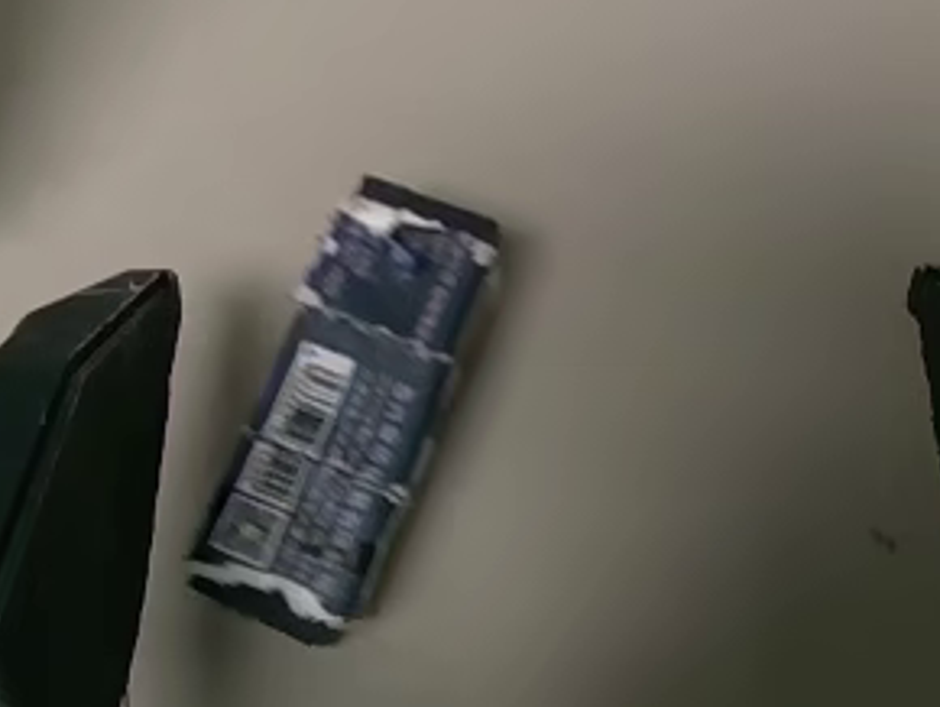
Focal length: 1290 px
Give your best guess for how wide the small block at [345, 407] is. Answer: 0.7 inches.
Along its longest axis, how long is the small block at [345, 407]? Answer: 1.7 inches.
